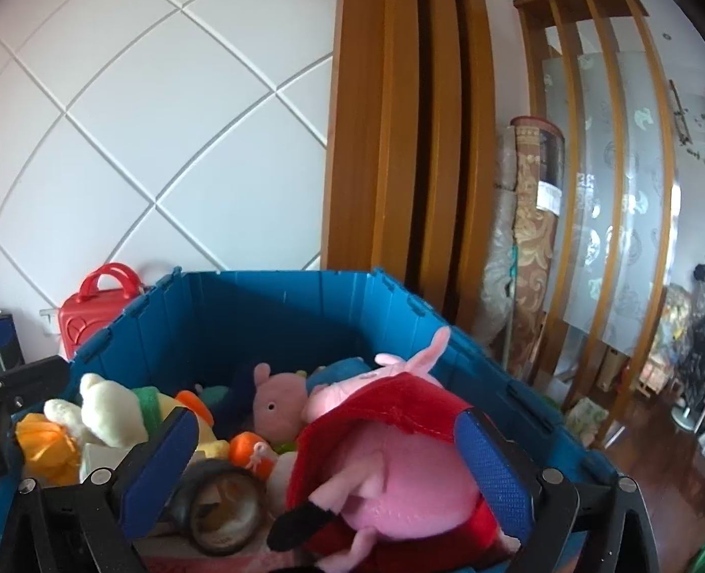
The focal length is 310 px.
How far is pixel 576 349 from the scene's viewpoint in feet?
3.52

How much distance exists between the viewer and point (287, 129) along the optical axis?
67.9cm

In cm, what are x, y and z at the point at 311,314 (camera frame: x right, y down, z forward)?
(-7.5, 5.1, 56.9)

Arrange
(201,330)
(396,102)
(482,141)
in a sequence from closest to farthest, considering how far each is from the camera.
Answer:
1. (201,330)
2. (396,102)
3. (482,141)

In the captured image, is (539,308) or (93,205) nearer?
(93,205)

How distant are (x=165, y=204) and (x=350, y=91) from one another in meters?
0.50

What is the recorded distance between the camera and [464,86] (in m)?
0.70

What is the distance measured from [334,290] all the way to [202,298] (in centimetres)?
24.2

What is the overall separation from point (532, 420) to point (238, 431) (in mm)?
343

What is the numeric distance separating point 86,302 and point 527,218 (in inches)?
46.72

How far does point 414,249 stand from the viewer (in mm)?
770

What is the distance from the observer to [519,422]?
0.19 metres

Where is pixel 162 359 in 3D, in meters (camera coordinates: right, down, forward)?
(-0.257, 0.094, 0.357)

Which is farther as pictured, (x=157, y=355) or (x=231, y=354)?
(x=231, y=354)

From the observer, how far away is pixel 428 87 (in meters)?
0.66

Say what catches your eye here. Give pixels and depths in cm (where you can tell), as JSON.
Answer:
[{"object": "red dress", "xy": [394, 400]}, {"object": "blue crate", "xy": [252, 317], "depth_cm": 54.4}]

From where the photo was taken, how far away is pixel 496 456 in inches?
2.92

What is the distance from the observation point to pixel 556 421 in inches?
6.55
